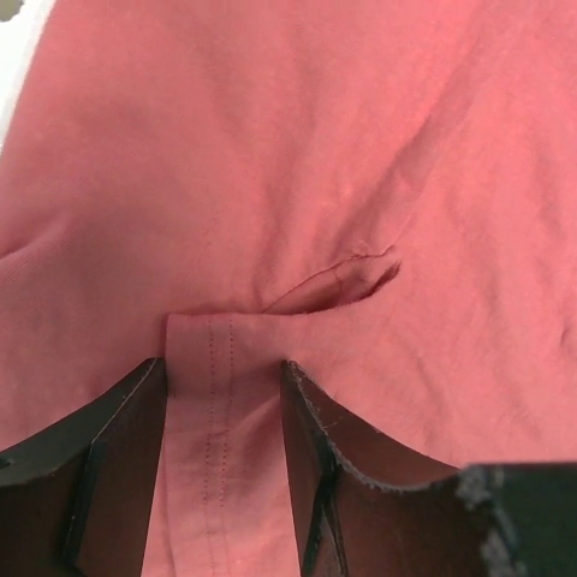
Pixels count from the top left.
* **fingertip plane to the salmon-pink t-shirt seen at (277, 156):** 0.044 m.
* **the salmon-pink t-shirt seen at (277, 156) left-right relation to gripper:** Right.
